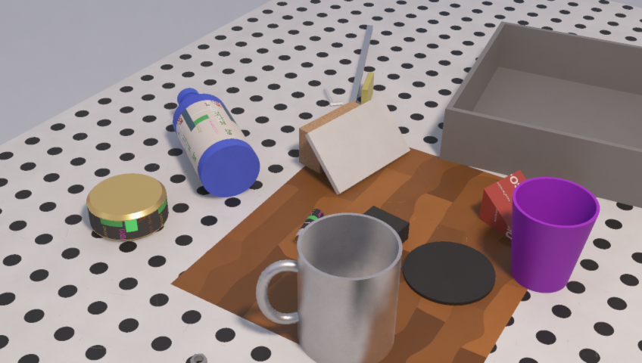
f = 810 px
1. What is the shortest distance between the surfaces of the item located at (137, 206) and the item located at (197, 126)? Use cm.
4.1
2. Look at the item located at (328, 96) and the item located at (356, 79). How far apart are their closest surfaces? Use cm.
0.8
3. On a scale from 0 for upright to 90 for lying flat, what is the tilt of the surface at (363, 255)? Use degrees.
0
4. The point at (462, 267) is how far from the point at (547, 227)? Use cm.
11.5
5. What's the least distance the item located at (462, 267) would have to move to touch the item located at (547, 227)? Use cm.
1.7
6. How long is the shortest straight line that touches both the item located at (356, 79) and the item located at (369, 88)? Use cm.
0.8
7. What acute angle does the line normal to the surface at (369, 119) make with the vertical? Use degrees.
48
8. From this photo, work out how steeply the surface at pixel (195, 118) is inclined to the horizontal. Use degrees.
29
